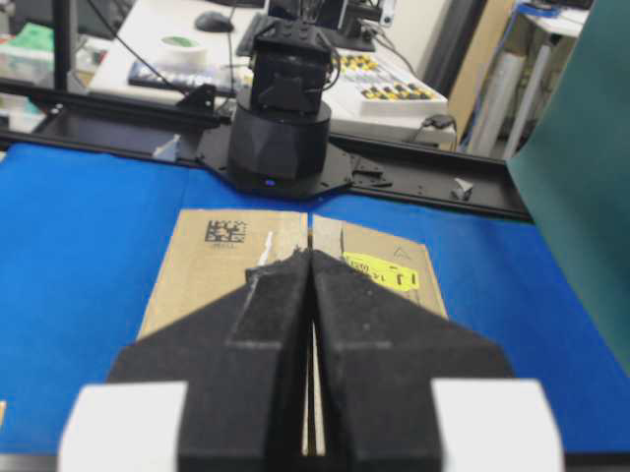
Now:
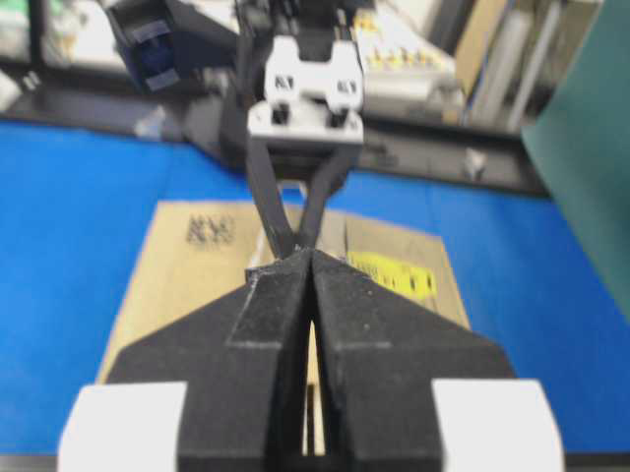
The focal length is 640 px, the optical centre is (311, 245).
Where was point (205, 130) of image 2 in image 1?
[216, 154]
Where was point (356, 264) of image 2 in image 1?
[351, 263]
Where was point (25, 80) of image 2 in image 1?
[51, 110]
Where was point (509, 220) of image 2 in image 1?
[492, 238]
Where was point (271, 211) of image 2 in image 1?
moved
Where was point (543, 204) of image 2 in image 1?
[525, 224]
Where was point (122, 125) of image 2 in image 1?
[141, 150]
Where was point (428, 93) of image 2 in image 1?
[421, 127]
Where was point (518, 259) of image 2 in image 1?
[499, 271]
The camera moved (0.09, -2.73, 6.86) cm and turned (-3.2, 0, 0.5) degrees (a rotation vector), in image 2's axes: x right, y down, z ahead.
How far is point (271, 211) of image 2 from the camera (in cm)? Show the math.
Same point in image 1: it moved, so can't triangulate
Depth ≈ 32.2 cm
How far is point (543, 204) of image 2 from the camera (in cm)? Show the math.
Same point in image 1: (525, 224)
Lens distortion: small
Corrected for the turn = (525, 224) rotated by (3.2, 0, -0.5) degrees = (525, 186)
Parallax in x = 525 − 543 = -18 px
Pixels from centre = 525 − 311 = 214 px
Depth = (focal length × move right − pixels from centre × move ahead) ÷ parallax = (640 × 0.09 − 214 × 6.86) ÷ (-18) = (57.6 − 1468.04) ÷ (-18) = -1410.44 ÷ (-18) = 78.4 cm
